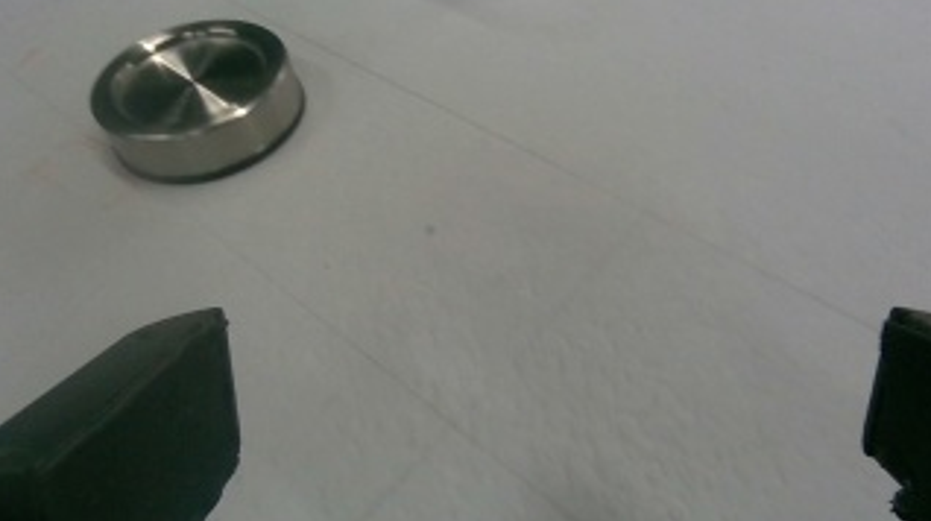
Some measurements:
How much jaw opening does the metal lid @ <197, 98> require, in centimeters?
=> About 6.6 centimeters, judging by the image.
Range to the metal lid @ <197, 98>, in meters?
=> The metal lid @ <197, 98> sits about 0.228 meters away.
